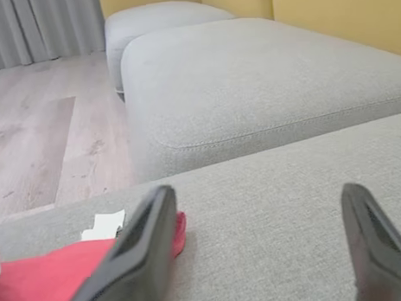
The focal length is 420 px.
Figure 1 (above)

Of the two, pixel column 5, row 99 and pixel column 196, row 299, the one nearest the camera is pixel column 196, row 299.
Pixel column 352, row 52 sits 33.4 inches from the camera.
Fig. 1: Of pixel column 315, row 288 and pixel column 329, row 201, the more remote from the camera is pixel column 329, row 201.
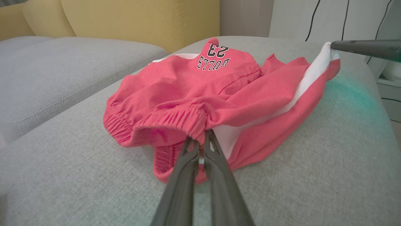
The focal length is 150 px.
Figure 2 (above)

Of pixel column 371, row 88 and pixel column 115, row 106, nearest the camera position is pixel column 115, row 106.
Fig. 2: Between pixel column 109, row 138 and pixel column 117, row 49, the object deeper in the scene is pixel column 117, row 49.
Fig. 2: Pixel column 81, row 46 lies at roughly 24.8 inches from the camera.
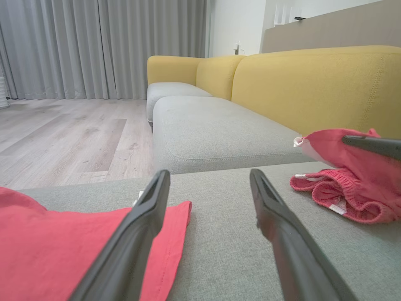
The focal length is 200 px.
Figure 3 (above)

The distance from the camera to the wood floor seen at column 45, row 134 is 66.7 inches.
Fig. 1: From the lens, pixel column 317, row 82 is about 27.5 inches away.
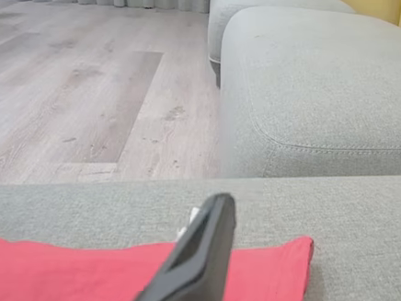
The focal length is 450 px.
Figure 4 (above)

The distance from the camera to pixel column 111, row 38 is 100.0 inches.
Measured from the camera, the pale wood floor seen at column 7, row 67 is 79.5 inches away.
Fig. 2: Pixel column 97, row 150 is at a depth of 6.5 inches.
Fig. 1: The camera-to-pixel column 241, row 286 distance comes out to 10.1 inches.
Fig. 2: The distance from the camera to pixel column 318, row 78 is 7.2 inches.
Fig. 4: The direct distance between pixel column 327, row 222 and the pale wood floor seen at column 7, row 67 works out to 76.4 inches.
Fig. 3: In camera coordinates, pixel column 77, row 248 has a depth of 7.3 inches.
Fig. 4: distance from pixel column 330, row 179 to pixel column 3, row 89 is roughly 63.1 inches
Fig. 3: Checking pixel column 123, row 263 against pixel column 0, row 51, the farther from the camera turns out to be pixel column 0, row 51.
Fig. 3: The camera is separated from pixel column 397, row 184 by 9.2 inches.
